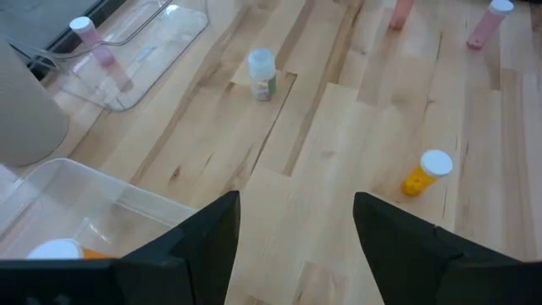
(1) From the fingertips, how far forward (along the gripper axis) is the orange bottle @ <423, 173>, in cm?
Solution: 13.9cm
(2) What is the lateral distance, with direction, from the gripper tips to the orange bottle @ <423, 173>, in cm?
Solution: right 13.1cm
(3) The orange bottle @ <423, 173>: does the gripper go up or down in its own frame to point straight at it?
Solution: down
